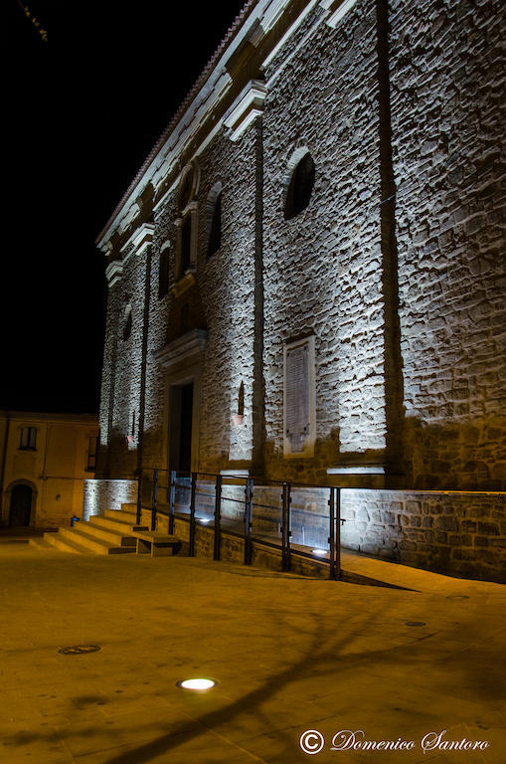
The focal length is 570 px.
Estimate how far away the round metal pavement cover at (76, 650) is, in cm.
331.6
